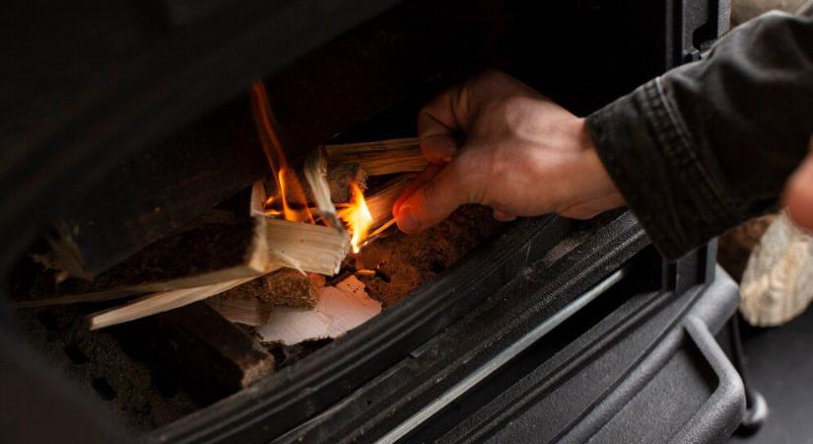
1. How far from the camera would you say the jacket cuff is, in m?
0.866 m
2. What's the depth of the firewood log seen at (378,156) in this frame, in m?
1.010 m
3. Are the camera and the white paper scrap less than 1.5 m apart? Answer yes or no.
Yes
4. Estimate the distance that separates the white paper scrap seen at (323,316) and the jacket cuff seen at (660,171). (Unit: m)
0.287 m
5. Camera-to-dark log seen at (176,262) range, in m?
0.879 m
